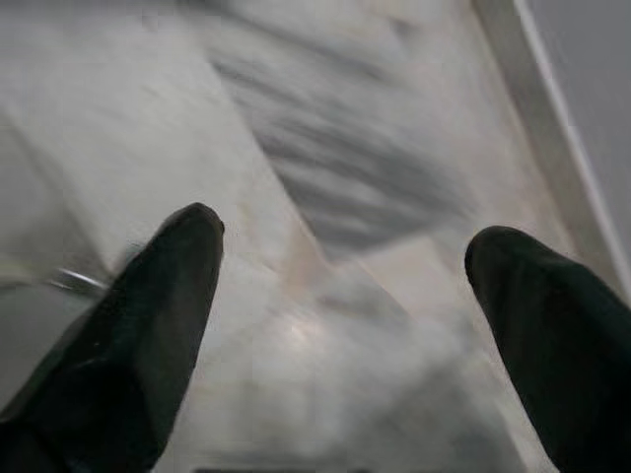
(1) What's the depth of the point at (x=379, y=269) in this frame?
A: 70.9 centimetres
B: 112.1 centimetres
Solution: A
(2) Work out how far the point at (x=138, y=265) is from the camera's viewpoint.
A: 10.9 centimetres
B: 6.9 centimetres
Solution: B
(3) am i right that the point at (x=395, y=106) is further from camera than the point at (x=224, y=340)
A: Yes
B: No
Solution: A
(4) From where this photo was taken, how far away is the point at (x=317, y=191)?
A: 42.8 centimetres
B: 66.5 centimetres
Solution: B
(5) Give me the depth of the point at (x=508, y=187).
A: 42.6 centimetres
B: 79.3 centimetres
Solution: B
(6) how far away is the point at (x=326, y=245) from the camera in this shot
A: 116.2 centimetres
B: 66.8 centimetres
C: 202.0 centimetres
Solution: B
